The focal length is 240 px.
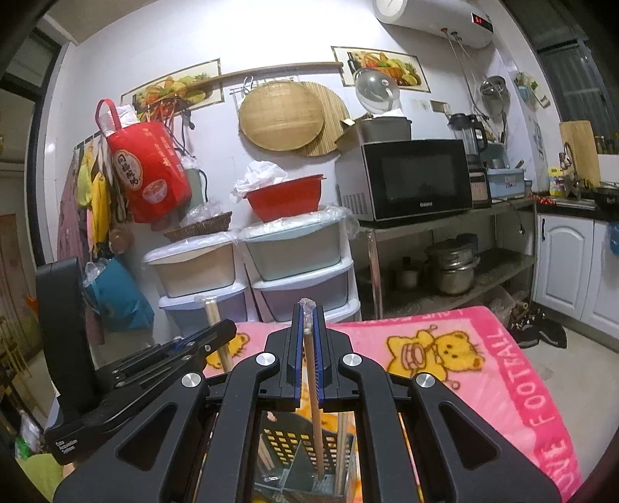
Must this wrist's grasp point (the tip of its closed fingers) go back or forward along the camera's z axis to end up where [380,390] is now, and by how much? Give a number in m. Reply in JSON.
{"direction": "back", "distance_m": 0.065}

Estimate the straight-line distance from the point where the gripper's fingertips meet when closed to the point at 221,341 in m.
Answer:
0.087

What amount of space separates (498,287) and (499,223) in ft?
1.731

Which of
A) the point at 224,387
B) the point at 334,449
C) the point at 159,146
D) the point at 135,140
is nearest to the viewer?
the point at 224,387

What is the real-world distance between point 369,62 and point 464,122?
2.052ft

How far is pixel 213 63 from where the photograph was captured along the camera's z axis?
83.8cm

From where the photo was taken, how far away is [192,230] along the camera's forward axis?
724 mm

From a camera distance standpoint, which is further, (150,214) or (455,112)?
(455,112)

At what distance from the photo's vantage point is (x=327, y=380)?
74mm

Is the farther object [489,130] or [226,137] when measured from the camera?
[489,130]

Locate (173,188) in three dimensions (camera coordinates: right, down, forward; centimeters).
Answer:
(-50.0, -24.7, 76.7)

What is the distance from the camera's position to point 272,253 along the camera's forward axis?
2.367ft

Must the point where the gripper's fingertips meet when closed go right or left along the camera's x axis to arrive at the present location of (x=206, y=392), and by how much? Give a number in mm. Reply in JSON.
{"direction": "left", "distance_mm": 35}

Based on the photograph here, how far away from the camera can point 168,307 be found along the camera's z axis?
0.699 metres

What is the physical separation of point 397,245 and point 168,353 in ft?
3.780

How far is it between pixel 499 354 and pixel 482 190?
0.755 meters

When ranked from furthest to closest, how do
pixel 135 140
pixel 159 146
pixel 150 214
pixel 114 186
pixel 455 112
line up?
pixel 455 112
pixel 114 186
pixel 150 214
pixel 159 146
pixel 135 140

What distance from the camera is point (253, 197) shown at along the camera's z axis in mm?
745

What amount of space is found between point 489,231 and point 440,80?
3.473 ft

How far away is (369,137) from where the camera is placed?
715mm

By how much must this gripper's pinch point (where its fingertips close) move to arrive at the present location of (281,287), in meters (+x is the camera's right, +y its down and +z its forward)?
(-0.080, 0.065, 0.596)

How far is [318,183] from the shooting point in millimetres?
765

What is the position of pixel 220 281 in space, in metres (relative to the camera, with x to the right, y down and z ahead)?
(-0.290, 0.091, 0.754)

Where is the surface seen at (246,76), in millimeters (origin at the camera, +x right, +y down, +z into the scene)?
(-294, -855, 884)

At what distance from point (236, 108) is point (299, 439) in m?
1.174

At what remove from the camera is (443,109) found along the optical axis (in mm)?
1075

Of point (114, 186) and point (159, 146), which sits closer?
point (159, 146)
